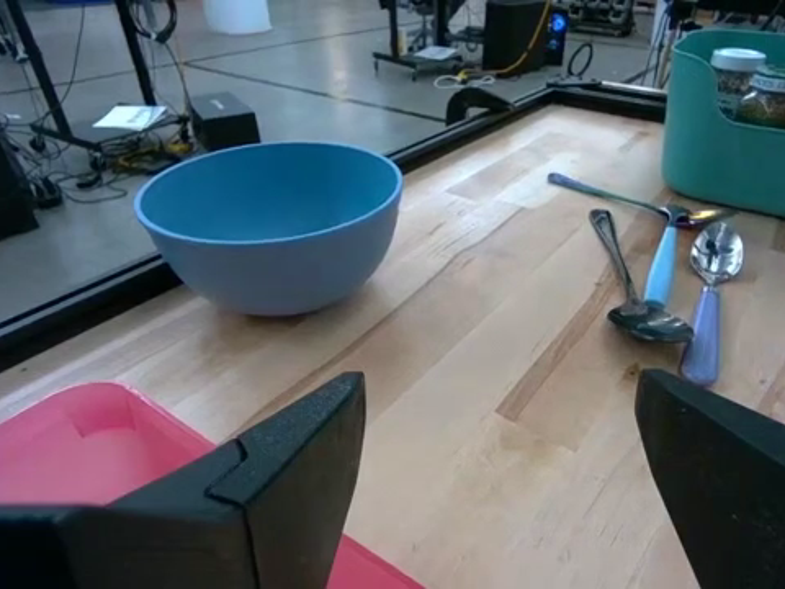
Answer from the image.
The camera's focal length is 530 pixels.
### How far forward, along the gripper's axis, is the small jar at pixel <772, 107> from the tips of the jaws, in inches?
roughly 14.0 inches

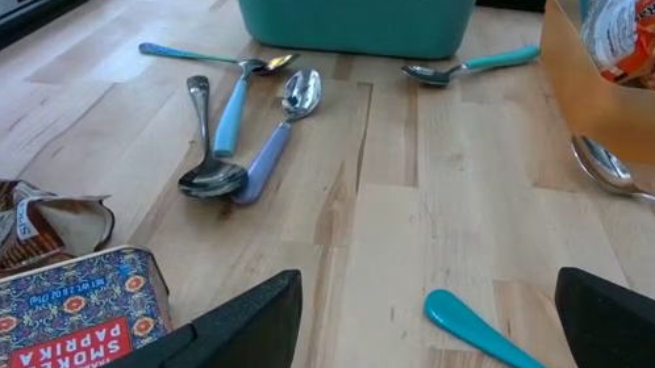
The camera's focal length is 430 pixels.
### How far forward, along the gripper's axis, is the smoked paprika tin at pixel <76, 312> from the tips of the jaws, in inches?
roughly 1.9 inches

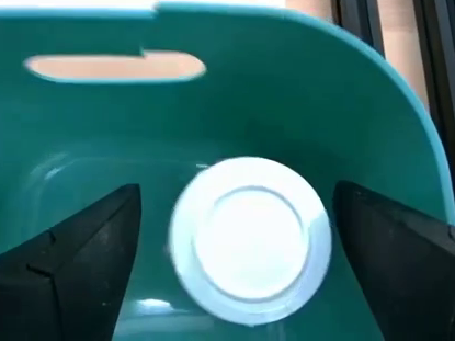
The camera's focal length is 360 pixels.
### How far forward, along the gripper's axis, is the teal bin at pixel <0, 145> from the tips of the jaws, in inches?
roughly 2.4 inches

